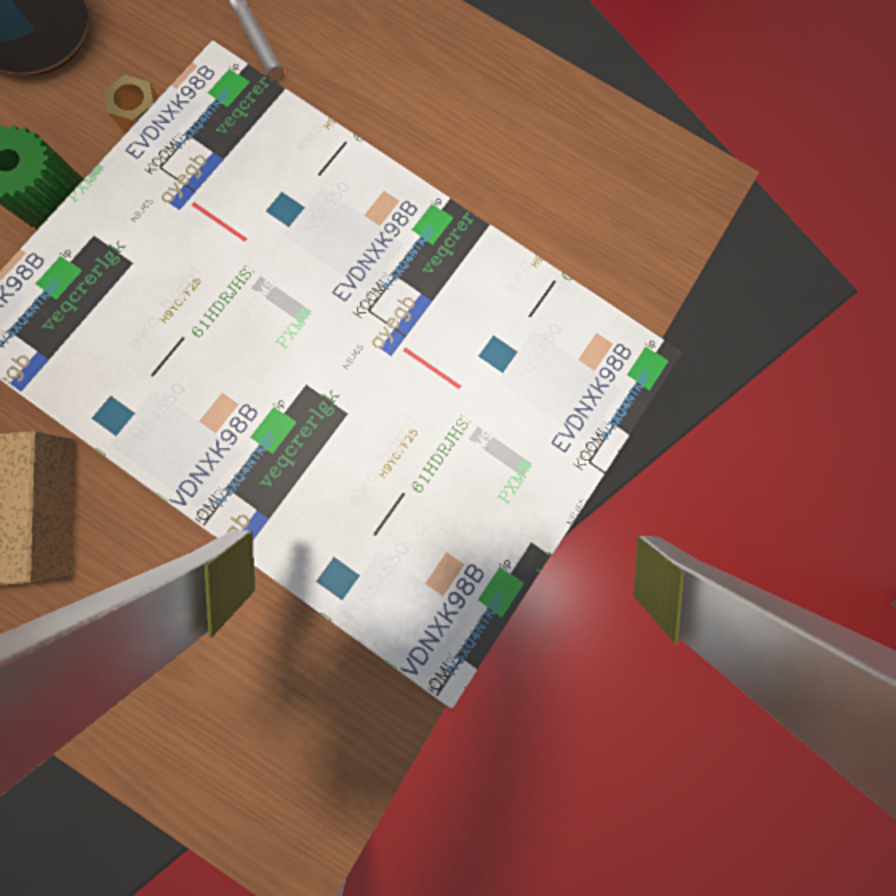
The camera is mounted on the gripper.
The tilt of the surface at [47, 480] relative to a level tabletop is 90 degrees.
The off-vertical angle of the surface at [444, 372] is 90 degrees.
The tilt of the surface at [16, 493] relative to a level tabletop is 0 degrees.
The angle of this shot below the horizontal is 82 degrees.
